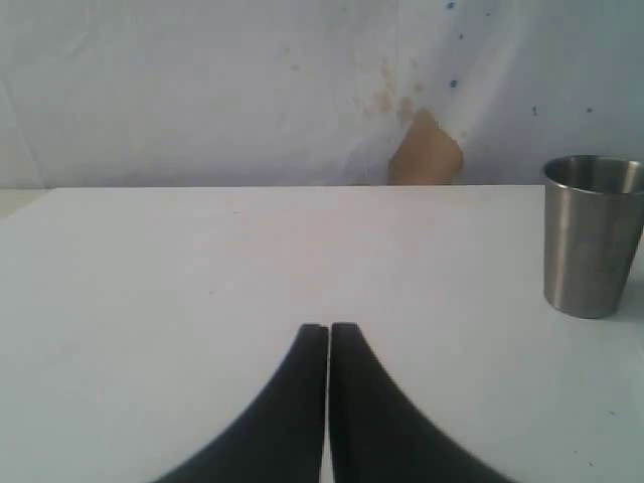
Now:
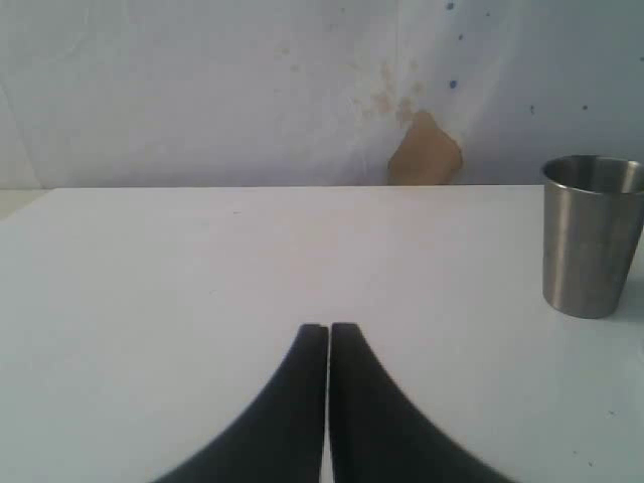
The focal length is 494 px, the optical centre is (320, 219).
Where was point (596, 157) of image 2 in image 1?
[597, 157]
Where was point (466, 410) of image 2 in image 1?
[466, 410]
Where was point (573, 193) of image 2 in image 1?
[573, 193]
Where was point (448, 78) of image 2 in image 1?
[449, 78]
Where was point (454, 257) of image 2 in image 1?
[454, 257]
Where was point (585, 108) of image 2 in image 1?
[589, 110]
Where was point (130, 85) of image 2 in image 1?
[131, 84]
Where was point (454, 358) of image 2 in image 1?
[454, 358]
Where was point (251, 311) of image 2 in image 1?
[250, 311]
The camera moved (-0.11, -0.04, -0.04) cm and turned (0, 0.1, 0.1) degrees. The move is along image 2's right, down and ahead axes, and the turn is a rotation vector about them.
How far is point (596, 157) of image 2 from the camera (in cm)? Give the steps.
In image 1: (597, 157)
Lens distortion: small
Corrected for the turn = (597, 157) rotated by (0, -0.1, -0.1) degrees = (596, 157)
Shift in x = 596 − 596 = 0 px, too small to triangulate
Depth ≈ 43.2 cm
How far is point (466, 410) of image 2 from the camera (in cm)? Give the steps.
In image 1: (466, 410)
Lens distortion: small
Corrected for the turn = (466, 410) rotated by (0, -0.1, -0.1) degrees = (465, 410)
Shift in x = 465 − 466 = -1 px, too small to triangulate
Depth ≈ 34.6 cm
